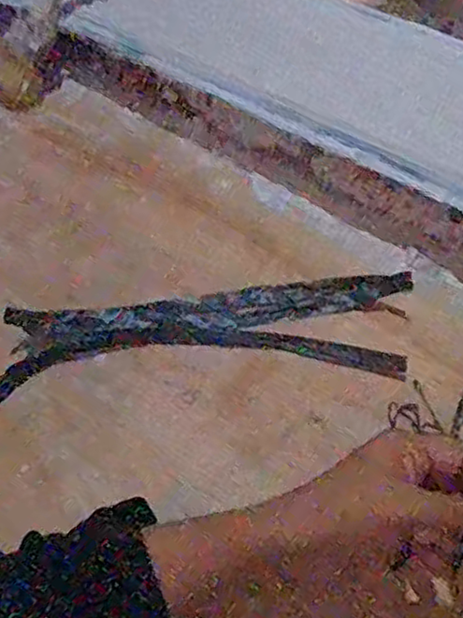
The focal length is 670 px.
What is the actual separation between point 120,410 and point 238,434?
8.3 cm

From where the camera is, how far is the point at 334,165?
576mm

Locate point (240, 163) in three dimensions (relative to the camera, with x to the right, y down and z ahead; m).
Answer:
(0.008, -0.130, 0.608)

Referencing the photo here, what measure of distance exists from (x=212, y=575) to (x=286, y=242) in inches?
11.48

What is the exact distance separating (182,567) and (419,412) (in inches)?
7.42

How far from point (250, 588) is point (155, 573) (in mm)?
55

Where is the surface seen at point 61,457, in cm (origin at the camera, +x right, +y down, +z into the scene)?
(-11.2, 9.8, 44.0)

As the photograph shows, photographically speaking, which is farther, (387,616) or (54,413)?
(54,413)

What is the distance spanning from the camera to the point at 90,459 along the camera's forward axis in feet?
1.443

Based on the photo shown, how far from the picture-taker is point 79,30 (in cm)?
67.4

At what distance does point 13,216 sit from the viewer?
0.584 meters

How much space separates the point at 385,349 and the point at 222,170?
0.229 m

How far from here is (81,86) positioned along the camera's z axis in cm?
66.8

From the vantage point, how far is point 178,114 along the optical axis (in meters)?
0.635

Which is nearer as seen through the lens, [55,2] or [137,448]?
[137,448]

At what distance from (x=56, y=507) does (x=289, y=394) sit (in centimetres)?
17.4

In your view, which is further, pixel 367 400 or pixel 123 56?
pixel 123 56

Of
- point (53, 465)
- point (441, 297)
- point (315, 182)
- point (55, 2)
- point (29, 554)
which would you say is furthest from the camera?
point (55, 2)

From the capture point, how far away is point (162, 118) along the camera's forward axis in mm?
641

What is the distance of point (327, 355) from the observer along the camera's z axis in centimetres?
49.3

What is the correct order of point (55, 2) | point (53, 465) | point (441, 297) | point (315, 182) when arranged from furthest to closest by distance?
point (55, 2)
point (315, 182)
point (441, 297)
point (53, 465)

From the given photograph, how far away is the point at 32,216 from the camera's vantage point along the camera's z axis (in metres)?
0.589

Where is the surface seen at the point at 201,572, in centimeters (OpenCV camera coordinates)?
(-1.7, 15.1, 38.1)
